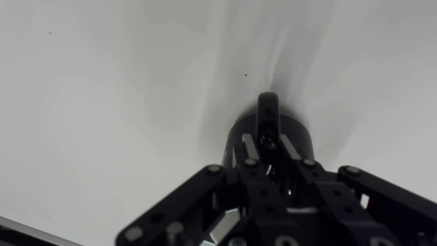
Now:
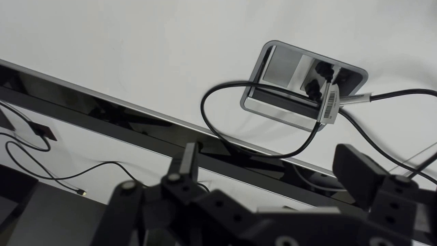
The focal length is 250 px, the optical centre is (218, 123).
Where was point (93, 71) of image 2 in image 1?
[18, 202]
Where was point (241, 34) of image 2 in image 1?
[185, 166]
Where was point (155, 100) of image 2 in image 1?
[93, 235]
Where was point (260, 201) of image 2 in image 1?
out of view
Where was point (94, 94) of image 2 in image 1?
[21, 227]
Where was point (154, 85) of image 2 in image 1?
[91, 219]
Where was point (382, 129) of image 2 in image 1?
out of view
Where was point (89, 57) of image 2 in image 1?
[14, 187]
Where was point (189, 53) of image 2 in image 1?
[128, 185]
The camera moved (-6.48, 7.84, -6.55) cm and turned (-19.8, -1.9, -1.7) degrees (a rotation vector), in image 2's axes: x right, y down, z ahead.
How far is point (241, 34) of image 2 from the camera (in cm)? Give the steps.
Match in image 1: (185, 166)
Lens distortion: small
Without the rotation = (185, 166) rotated by (19.8, 1.9, 1.7) degrees = (193, 78)
Parallax in x = 193 - 241 = -48 px
Pixels from centre = 193 - 218 = -25 px
Depth = (focal length * move right - pixels from centre * move ahead) / parallax = (250 * (-6.48) - (-25) * (-6.55)) / (-48) = (-1620 - 163.75) / (-48) = -1783.75 / (-48) = 37.2 cm
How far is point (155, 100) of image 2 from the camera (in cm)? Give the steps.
Match in image 1: (93, 235)
Lens distortion: small
Without the rotation = (93, 235) rotated by (19.8, 1.9, 1.7) degrees = (111, 138)
Parallax in x = 111 - 155 = -44 px
Pixels from centre = 111 - 218 = -107 px
Depth = (focal length * move right - pixels from centre * move ahead) / parallax = (250 * (-6.48) - (-107) * (-6.55)) / (-44) = (-1620 - 700.85) / (-44) = -2320.85 / (-44) = 52.7 cm
